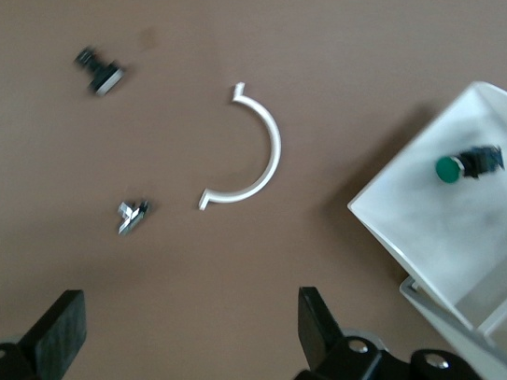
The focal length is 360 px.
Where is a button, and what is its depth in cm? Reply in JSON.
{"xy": [466, 165], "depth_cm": 49.4}
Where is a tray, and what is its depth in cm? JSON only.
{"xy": [438, 221], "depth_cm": 53.5}
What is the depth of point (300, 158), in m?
0.567
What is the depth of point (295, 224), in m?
0.578
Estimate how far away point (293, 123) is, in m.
0.561
